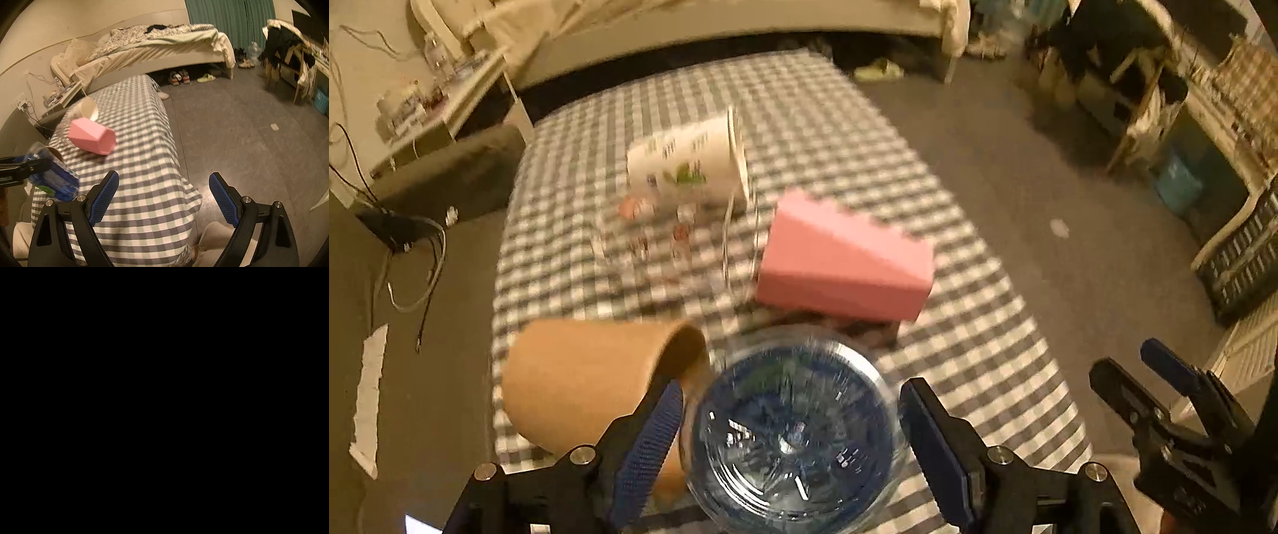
<question>Depth order question: does the bed near [164, 44] come after the point at [201, 178] going away from the camera? (Y/N)</question>
<answer>Y.</answer>
<question>depth from camera for the point at [243, 110]
(in meters)</question>
<answer>0.939 m.</answer>
<question>How far from the camera would you say the point at [238, 120] is (meters)?</question>
<answer>0.885 m.</answer>
<question>How far from the camera would you say the point at [136, 160] is (meters)?</question>
<answer>0.200 m.</answer>
<question>Compared with the point at [154, 235], is the point at [110, 96] closer to the camera? (Y/N)</question>
<answer>N.</answer>
